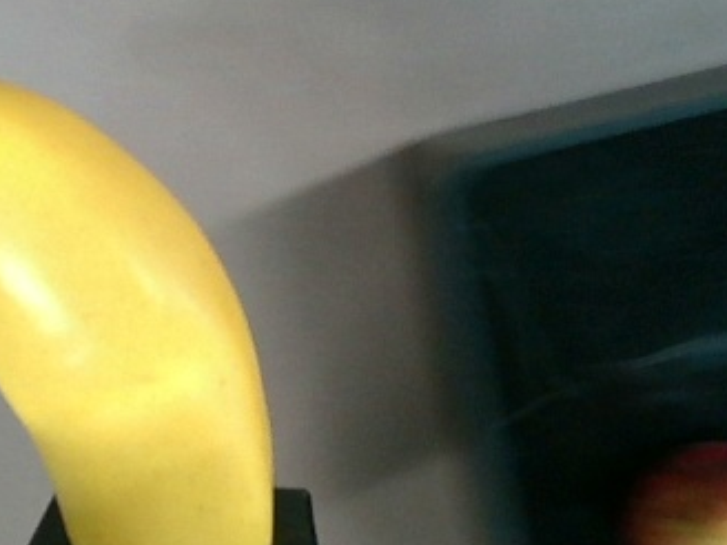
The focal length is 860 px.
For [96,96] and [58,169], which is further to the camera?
[96,96]

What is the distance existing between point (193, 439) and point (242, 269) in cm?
20.7

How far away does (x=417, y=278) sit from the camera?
13.42 inches

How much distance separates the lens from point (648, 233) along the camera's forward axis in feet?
1.145

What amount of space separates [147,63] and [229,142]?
0.042 meters

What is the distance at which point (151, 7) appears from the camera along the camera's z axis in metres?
0.299

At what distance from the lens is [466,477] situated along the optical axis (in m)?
0.367

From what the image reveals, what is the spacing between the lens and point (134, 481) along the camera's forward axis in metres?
0.124

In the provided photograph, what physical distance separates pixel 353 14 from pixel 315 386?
14.5 centimetres

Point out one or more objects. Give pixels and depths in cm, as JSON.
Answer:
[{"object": "banana", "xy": [96, 364], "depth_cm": 11.8}]

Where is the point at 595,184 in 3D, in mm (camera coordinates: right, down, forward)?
(86, -34, 341)

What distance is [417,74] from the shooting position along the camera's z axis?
1.050 ft

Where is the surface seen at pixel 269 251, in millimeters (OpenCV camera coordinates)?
(-37, -8, 330)

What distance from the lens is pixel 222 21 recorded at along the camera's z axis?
0.305m

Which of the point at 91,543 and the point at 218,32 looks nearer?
the point at 91,543

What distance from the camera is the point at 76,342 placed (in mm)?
116

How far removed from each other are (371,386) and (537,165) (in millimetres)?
107

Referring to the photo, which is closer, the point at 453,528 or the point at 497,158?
the point at 497,158
